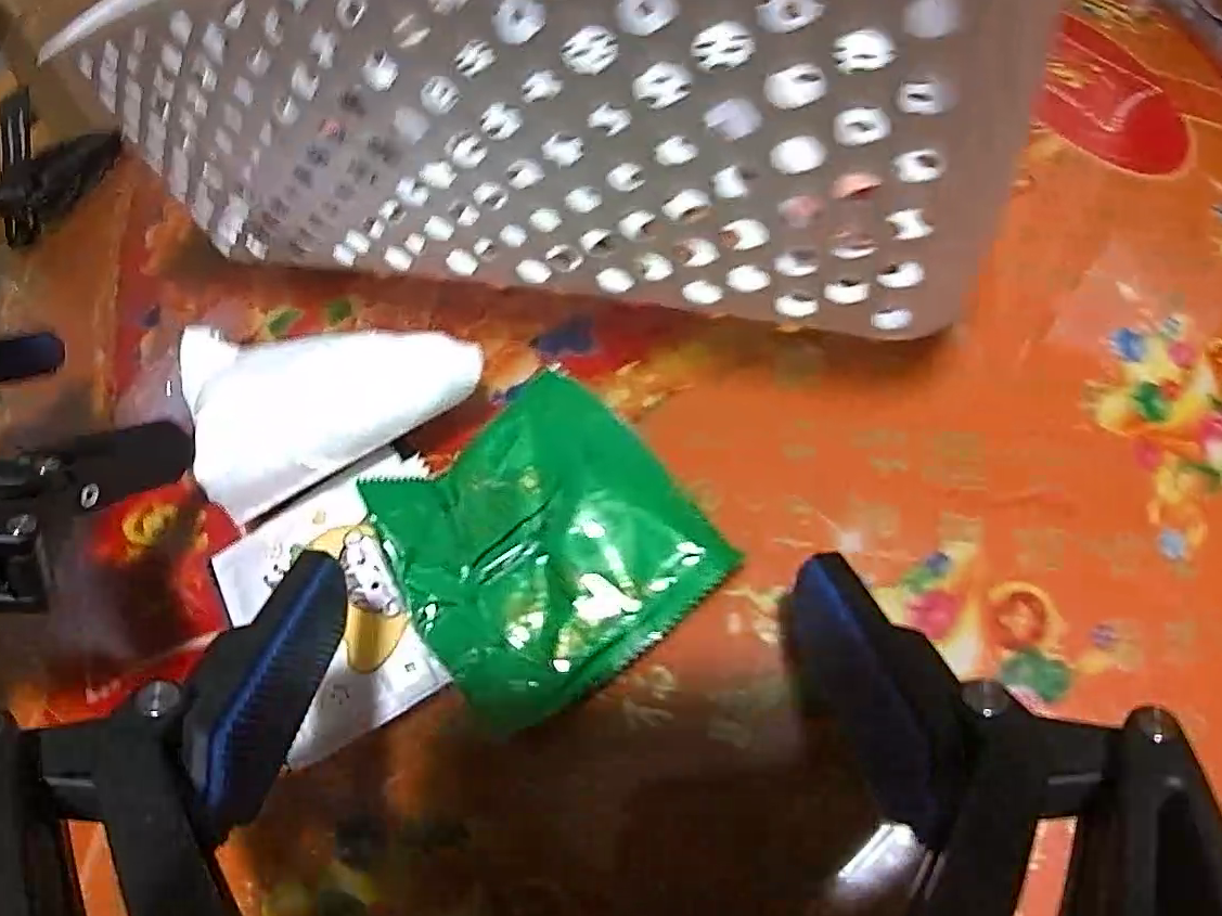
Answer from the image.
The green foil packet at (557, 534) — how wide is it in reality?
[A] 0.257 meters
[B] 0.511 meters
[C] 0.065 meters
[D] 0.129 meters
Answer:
[C]
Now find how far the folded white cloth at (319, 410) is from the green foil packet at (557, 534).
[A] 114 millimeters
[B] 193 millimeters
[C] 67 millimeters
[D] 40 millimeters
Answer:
[C]
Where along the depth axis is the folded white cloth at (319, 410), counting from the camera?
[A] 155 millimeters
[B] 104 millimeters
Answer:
[A]
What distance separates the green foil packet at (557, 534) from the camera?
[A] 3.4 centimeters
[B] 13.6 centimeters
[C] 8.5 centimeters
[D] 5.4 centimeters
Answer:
[B]
